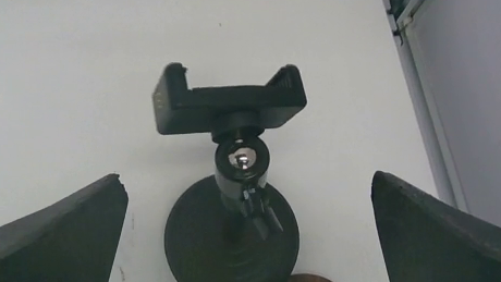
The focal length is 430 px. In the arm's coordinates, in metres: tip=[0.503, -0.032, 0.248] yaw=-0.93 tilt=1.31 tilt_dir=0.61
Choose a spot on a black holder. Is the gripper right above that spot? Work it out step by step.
Black holder: pixel (231, 231)
Where the gripper would land: (225, 262)
Gap right in the image: about 0.004 m
Gap up in the image: about 0.025 m
Image right, in the arm's axes = (cos(yaw), sin(yaw)) = (cos(-0.93), sin(-0.93)) = (0.598, -0.802)
Image up, in the arm's axes = (-sin(yaw), cos(yaw)) = (0.802, 0.598)
Move = gap right * image right + gap up * image up = 0.004 * (0.598, -0.802) + 0.025 * (0.802, 0.598) = (0.022, 0.012) m
Target = tip + move = (0.503, -0.032) + (0.022, 0.012) = (0.525, -0.020) m
Length of the move = sqrt(0.022^2 + 0.012^2) = 0.025 m
Lined up (within 0.02 m)? 0.025 >= 0.02, so no
